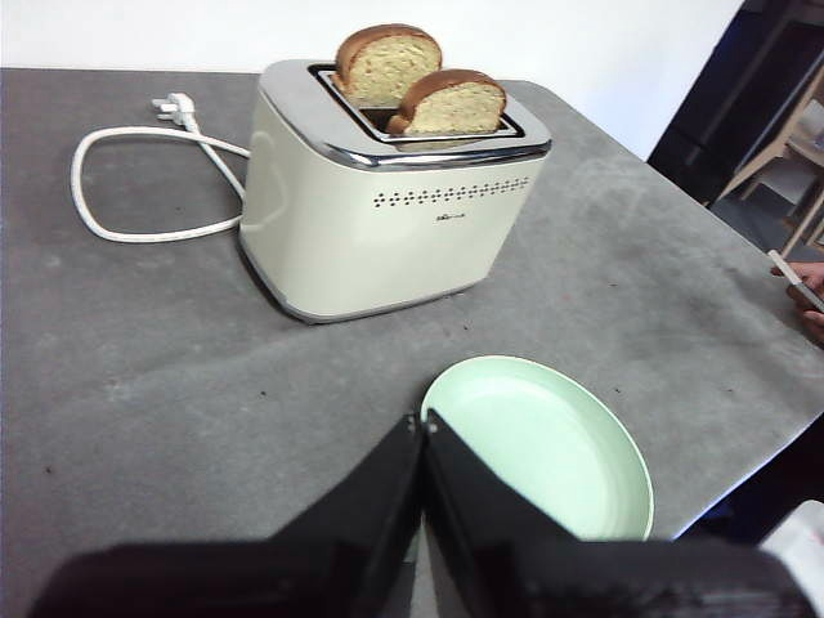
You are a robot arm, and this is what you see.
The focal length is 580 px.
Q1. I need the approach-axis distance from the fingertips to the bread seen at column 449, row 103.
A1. 14.1 in more.

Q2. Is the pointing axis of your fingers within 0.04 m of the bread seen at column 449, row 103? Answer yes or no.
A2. No

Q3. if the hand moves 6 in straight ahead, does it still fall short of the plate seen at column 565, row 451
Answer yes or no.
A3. Yes

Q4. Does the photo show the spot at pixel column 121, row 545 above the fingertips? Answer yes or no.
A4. No.

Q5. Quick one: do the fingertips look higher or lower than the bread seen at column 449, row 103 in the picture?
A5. In the picture, the fingertips appear lower than the bread seen at column 449, row 103.

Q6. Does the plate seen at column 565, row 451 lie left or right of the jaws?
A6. Right, I think.

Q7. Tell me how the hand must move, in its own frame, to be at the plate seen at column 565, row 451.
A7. Shift 4.9 in right, 8.6 in down and 12.3 in forward.

